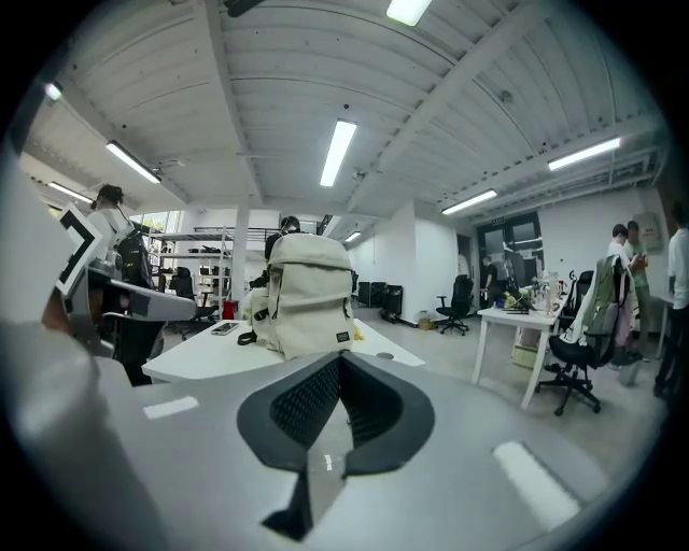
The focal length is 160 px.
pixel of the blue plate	blue plate not found
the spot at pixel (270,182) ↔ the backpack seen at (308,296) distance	3.15 m
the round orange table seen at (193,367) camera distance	not in the image
